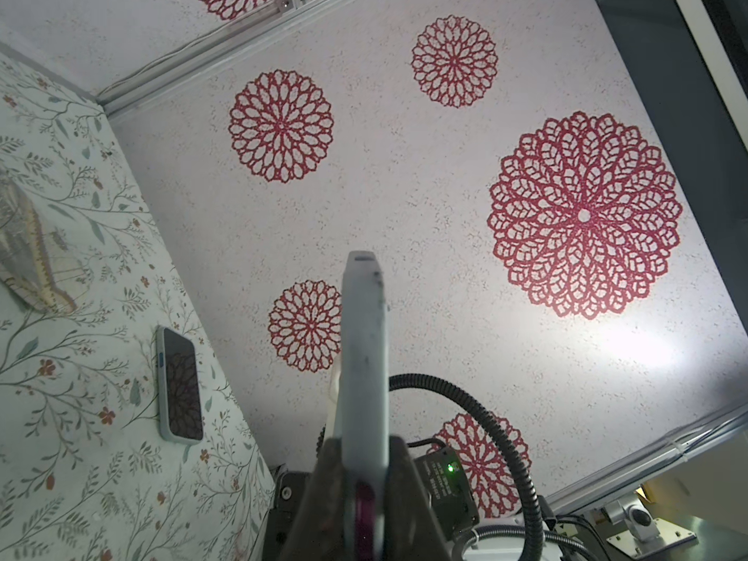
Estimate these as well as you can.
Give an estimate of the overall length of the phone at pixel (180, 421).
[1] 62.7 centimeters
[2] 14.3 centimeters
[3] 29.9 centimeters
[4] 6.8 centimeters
2
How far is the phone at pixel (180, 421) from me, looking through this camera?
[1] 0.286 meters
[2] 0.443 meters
2
